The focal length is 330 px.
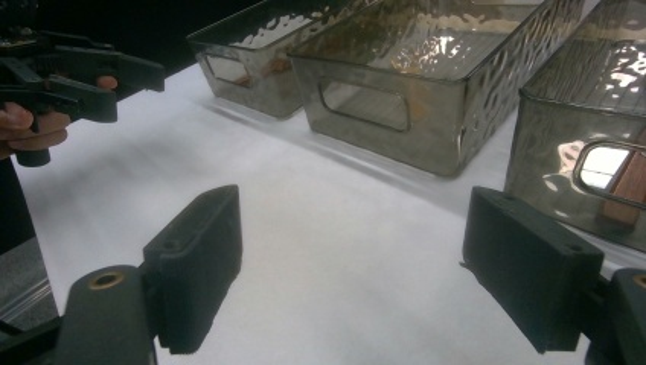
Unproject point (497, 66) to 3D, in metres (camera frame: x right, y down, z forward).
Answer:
(0.111, -0.074, 0.210)

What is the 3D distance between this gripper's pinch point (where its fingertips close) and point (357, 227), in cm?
11.4

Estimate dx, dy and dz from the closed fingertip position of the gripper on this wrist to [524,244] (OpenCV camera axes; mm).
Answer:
(36, 7, -39)

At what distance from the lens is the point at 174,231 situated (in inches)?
2.76

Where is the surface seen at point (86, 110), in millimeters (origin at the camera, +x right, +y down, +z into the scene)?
(-165, -51, 230)

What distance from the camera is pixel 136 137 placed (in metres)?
0.390

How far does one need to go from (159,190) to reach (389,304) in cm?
23.0

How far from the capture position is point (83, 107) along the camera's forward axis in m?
0.229

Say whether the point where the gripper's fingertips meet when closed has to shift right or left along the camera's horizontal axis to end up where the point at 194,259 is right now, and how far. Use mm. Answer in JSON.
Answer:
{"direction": "left", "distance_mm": 34}

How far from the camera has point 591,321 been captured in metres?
0.062

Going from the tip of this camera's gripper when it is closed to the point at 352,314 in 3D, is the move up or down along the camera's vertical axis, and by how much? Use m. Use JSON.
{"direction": "down", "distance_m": 0.065}

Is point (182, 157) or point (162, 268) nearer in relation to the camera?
point (162, 268)

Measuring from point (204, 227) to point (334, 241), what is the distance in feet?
0.504

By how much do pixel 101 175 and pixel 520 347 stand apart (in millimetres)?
384

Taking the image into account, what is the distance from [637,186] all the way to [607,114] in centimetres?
4.0

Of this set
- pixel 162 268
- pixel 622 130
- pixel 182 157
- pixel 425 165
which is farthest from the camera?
pixel 182 157

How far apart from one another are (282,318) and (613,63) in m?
0.358

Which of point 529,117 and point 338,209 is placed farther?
point 338,209

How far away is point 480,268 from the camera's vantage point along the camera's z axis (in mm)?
88

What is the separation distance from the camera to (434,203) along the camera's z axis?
224mm

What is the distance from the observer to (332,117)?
283 mm

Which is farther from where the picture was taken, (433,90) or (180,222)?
(433,90)

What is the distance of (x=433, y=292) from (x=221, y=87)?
0.336 m

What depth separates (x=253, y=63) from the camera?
31.5cm

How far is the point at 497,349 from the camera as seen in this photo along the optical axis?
152 mm

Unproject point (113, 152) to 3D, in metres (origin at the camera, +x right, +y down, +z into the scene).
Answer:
(-0.237, -0.034, 0.374)

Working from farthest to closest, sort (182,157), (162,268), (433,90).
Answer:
(182,157)
(433,90)
(162,268)
